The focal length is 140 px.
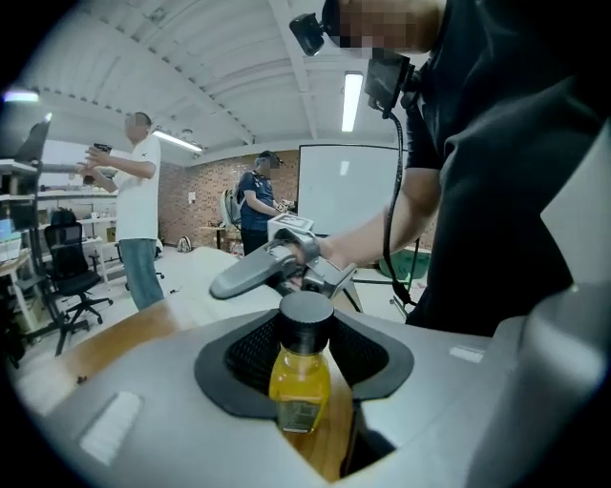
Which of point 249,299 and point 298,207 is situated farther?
point 298,207

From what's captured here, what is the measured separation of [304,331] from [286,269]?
10.8 cm

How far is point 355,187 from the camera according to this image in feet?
4.148

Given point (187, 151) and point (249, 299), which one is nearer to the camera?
point (249, 299)

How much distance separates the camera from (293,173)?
2.991 metres

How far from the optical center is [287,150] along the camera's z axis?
9.675ft

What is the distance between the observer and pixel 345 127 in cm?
194.0

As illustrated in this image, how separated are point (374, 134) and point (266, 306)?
384.7 centimetres

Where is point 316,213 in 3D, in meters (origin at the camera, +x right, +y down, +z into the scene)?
(0.109, -0.256, 1.354)

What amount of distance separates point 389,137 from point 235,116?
3.321 meters

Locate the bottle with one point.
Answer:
(300,376)

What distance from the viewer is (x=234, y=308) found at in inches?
4.88

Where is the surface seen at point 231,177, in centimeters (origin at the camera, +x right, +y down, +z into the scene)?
(-185.0, -159.4, 323.6)

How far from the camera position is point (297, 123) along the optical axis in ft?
8.275

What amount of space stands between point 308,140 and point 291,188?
118.5 centimetres

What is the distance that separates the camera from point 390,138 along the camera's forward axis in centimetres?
255.4

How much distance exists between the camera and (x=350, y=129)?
197.6 cm
